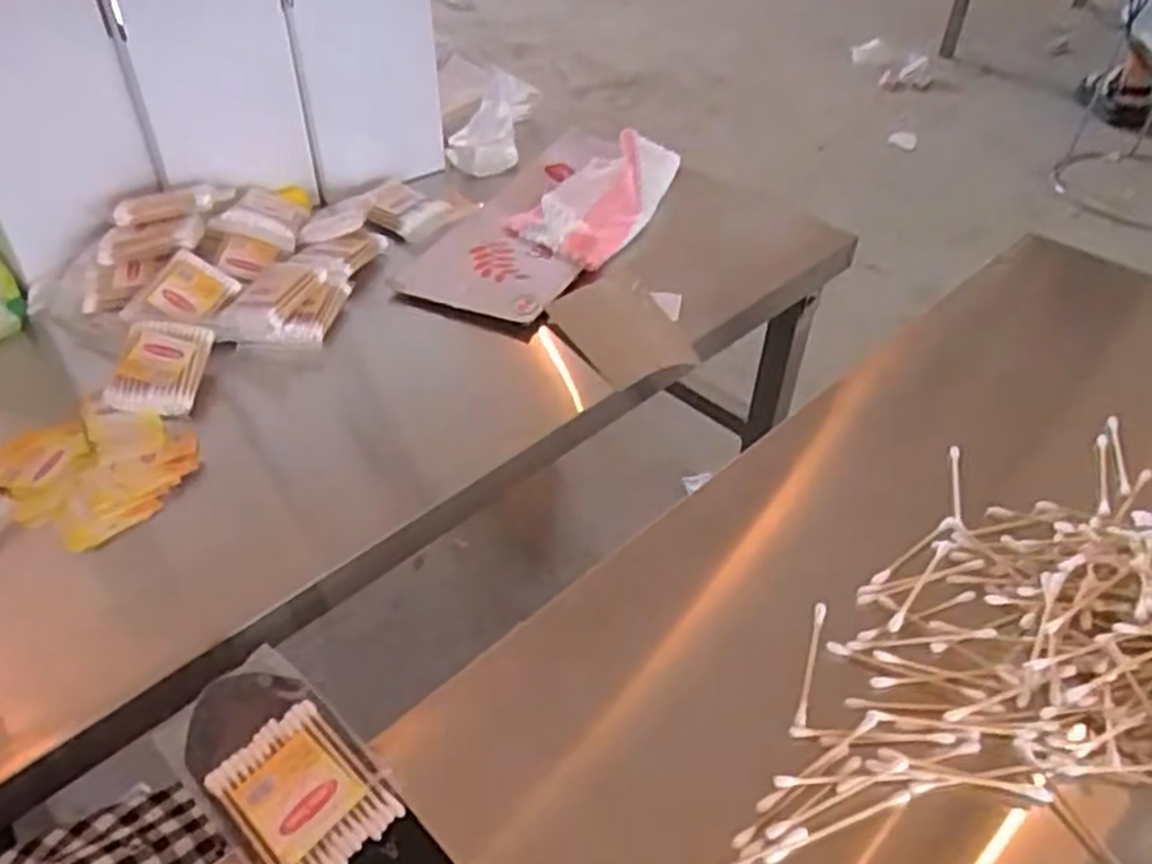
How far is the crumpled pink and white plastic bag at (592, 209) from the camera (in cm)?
75.3
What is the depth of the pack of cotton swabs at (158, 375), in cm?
58.1
